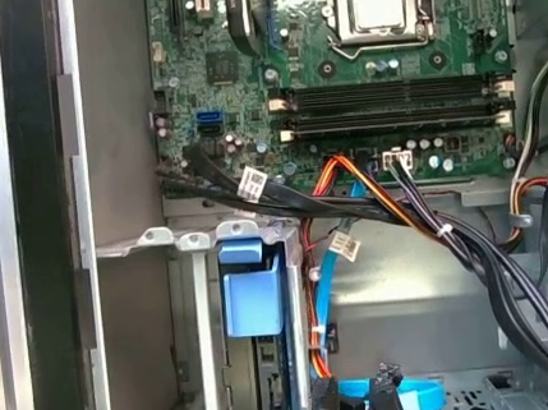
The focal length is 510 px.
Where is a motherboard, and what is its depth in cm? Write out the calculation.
Position in the image: (328, 21)
Opposite edges: (150, 38), (509, 38)
Apparent span = 509 - 150 = 359 px
Real span ~ 24.5 cm
Depth = focal length * real span / apparent span = 510 * 24.5 / 359 = 34.8 cm
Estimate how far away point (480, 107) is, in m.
0.335
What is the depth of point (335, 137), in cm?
34.0
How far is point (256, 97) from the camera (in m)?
0.344
